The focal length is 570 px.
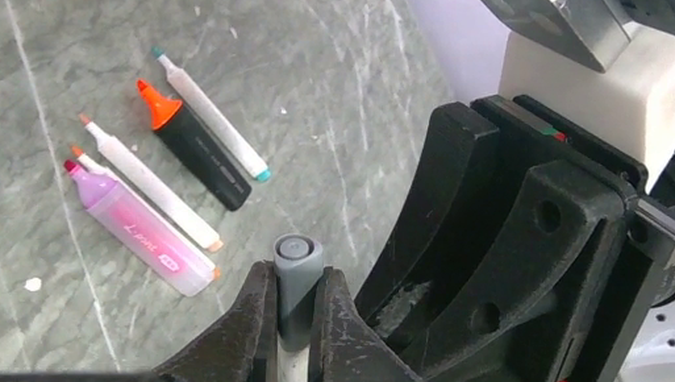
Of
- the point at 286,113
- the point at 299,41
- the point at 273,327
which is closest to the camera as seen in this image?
the point at 273,327

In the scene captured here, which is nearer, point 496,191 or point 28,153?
point 496,191

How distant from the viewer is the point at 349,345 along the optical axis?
0.297 feet

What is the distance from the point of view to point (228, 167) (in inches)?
14.52

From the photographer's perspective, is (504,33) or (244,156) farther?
(504,33)

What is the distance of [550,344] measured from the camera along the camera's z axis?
0.16 m

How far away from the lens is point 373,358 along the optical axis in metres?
0.09

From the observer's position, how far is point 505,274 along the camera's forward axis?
5.90 inches

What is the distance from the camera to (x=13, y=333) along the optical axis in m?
0.26

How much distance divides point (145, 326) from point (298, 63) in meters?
0.24

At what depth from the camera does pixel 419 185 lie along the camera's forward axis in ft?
0.59

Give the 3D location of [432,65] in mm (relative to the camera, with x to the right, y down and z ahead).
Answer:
(104, -138, 635)

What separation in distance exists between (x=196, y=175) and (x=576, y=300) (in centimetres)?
26.1

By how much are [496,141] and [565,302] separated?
4.9 centimetres

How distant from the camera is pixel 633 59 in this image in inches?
5.63

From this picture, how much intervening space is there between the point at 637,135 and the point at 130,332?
0.27 metres

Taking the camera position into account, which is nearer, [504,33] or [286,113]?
[286,113]

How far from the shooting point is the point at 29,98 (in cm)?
29.5

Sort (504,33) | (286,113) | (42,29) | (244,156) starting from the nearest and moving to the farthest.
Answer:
1. (42,29)
2. (244,156)
3. (286,113)
4. (504,33)

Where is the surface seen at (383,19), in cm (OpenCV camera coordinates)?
(4.6, -17.2, 57.9)

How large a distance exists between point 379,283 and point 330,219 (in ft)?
0.88

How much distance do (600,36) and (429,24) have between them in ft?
1.77

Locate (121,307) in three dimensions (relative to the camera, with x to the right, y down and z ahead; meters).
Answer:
(-0.118, 0.064, 0.306)
